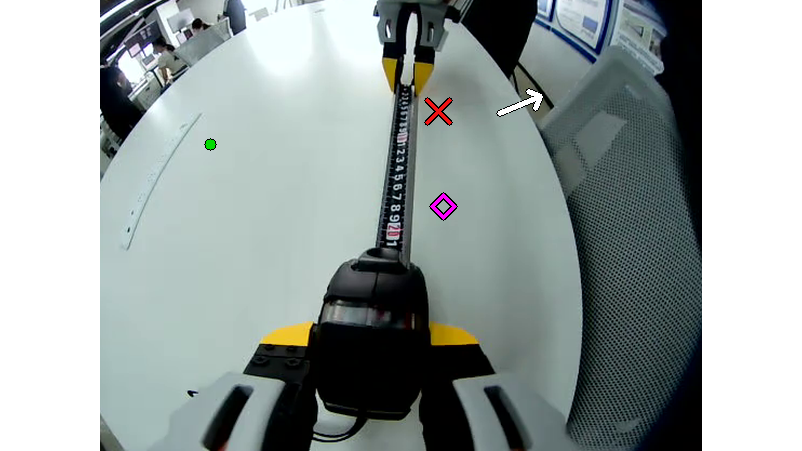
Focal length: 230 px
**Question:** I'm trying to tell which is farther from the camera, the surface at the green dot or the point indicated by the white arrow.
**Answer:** The point indicated by the white arrow, by depth.

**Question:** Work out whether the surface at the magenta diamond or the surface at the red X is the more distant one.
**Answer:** I'd go with the surface at the red X.

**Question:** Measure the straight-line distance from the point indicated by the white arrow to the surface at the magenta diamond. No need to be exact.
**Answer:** Somewhere around 2233 mm.

